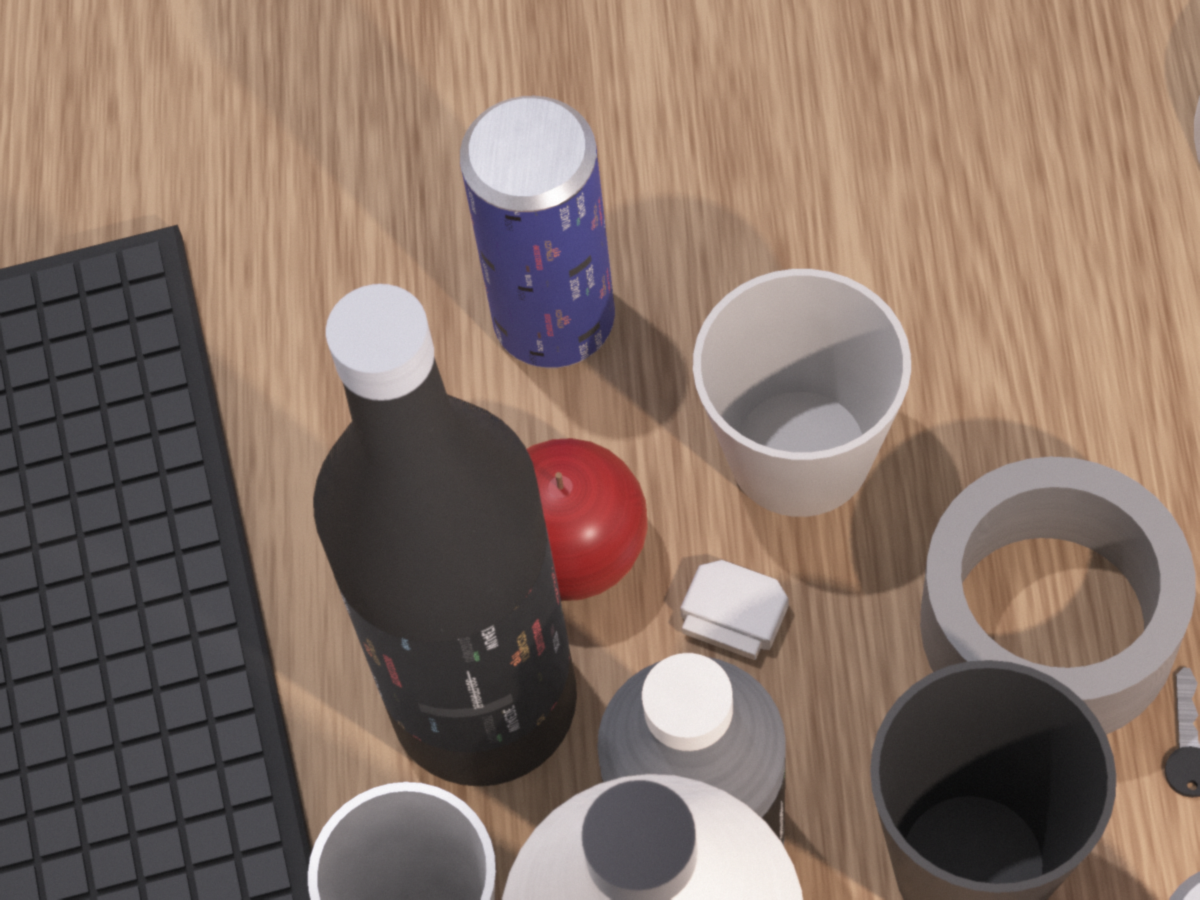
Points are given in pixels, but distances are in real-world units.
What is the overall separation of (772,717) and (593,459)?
0.516ft

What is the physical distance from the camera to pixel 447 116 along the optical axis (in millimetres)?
1132

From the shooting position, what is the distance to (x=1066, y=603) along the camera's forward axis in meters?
1.007

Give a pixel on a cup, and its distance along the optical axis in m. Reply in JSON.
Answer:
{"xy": [801, 386], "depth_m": 1.050}

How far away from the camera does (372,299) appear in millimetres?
741

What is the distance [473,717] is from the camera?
3.016ft

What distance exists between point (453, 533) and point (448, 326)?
289 millimetres

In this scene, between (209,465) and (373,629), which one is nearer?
(373,629)

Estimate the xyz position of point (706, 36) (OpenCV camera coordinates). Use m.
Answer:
(0.049, -0.189, 1.143)

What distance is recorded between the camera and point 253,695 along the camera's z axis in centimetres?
99.6

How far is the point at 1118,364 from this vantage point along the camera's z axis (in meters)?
1.054

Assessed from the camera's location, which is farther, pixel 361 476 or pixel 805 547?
pixel 805 547

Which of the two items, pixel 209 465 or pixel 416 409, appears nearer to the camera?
pixel 416 409

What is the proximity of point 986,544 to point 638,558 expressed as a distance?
0.465 ft

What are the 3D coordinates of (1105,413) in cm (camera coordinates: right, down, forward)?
(21.1, -1.5, 104.4)

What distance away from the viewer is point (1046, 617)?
3.296 feet

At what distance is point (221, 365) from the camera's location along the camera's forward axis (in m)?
1.081

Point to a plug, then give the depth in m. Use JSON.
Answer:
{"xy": [733, 608], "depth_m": 1.002}

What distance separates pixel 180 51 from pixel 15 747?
34.8 centimetres
